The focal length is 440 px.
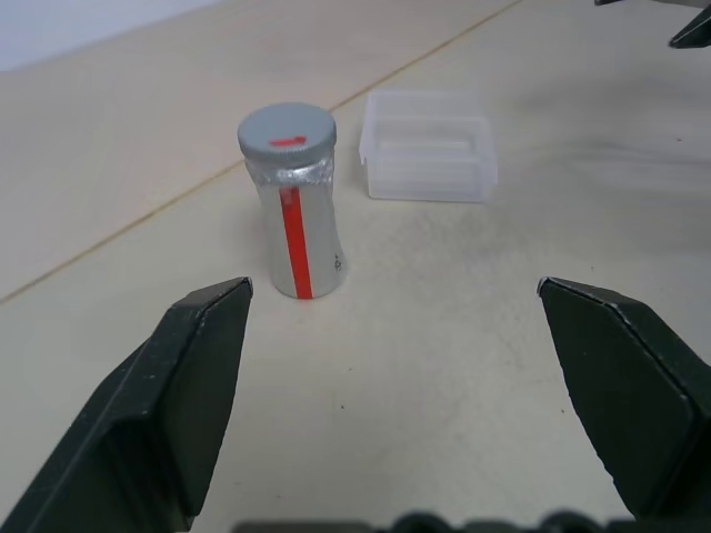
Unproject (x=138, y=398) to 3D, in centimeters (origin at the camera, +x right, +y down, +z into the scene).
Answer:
(-3.0, 1.8, 6.0)

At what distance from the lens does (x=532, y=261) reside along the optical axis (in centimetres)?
29.2

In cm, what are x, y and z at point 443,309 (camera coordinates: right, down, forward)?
(5.3, 2.6, 26.8)

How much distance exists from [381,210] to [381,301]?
0.285 feet

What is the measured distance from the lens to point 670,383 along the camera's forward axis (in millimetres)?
63

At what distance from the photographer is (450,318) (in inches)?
10.37

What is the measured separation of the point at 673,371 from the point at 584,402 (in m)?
0.03

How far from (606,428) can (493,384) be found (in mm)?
161

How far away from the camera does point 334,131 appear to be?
224 mm

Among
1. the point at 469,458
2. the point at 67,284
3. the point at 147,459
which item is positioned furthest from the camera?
the point at 67,284

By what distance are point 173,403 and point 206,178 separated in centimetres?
33.2

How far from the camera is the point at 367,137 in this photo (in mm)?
364

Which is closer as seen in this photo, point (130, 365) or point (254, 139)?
point (130, 365)

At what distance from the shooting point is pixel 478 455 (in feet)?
0.68

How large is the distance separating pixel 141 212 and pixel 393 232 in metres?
0.20

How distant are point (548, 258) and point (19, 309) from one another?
346 mm

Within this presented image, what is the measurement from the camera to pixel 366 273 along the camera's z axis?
289 mm

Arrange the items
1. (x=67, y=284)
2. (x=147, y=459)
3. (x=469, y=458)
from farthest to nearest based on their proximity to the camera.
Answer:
(x=67, y=284)
(x=469, y=458)
(x=147, y=459)

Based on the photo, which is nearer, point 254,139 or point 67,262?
point 254,139

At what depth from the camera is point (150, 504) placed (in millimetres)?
62

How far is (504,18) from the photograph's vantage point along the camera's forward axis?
0.60 m

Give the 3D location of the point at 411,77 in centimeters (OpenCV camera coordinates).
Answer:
(5.9, -20.9, 48.0)

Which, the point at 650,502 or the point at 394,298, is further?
the point at 394,298
